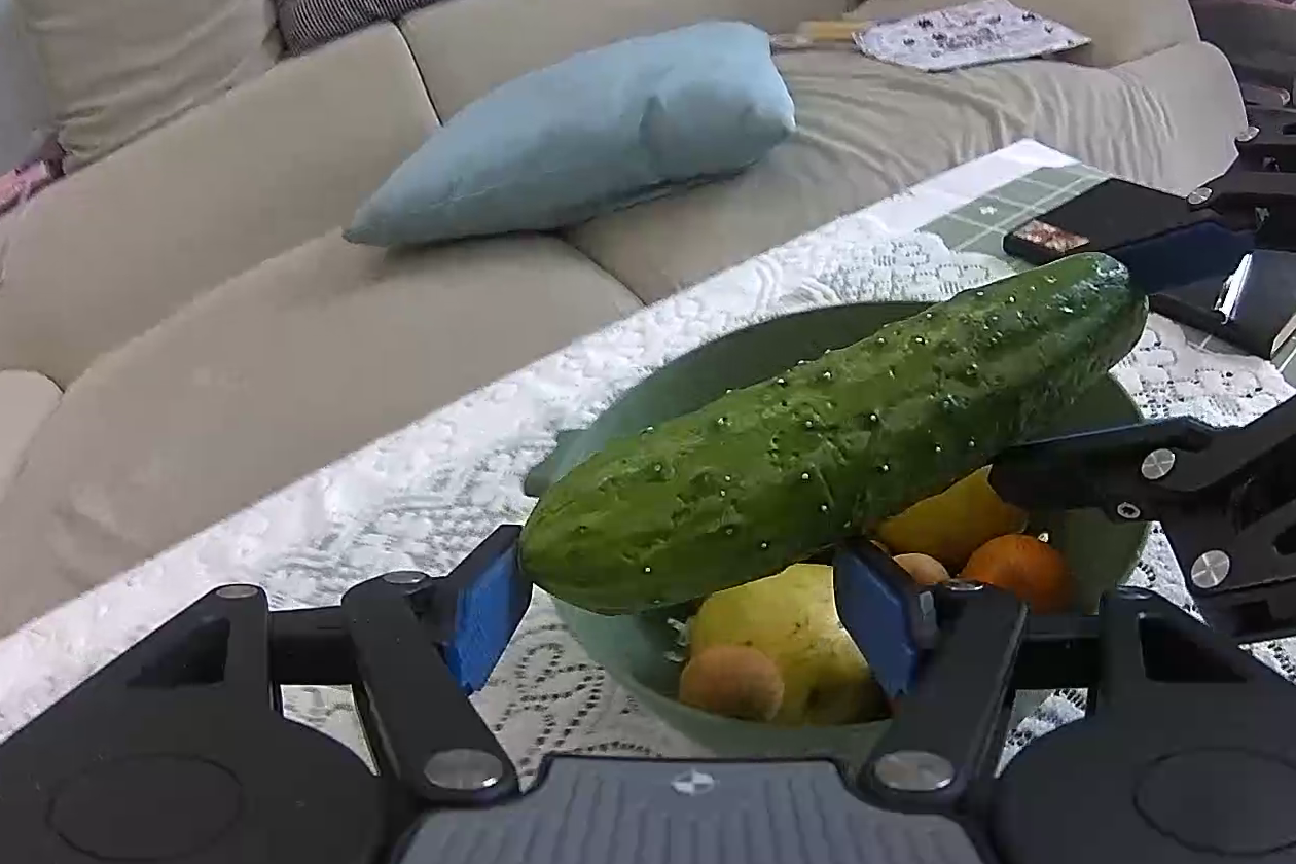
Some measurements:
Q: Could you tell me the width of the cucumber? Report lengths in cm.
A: 3.5 cm.
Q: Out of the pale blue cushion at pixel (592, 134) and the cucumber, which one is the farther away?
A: The pale blue cushion.
